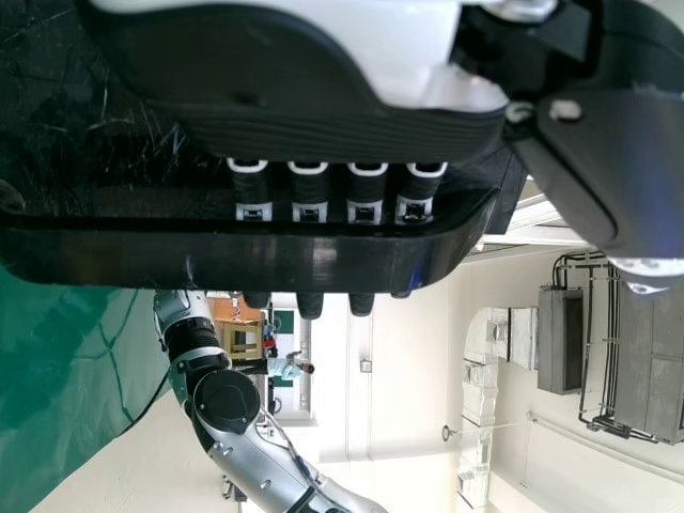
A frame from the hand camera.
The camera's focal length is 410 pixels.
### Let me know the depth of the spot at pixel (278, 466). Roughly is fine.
37 cm

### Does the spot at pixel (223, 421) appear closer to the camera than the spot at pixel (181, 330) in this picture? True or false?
True

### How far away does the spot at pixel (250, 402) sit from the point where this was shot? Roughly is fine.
40 cm

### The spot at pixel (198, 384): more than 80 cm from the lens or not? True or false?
False

